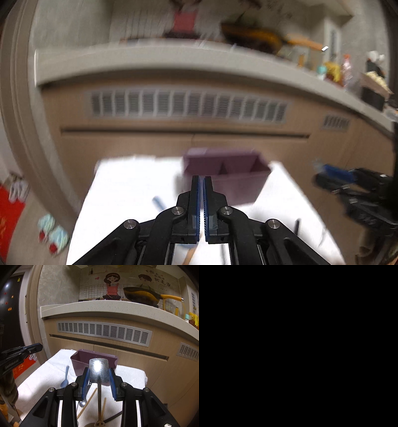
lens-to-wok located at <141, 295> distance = 35.0 centimeters
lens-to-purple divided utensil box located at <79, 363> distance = 29.1 centimeters
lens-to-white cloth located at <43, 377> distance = 31.5 centimeters
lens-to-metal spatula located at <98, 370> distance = 12.0 centimeters
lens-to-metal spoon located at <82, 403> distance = 23.2 centimeters
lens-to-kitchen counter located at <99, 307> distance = 30.5 centimeters
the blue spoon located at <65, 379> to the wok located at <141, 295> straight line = 66.7 centimeters
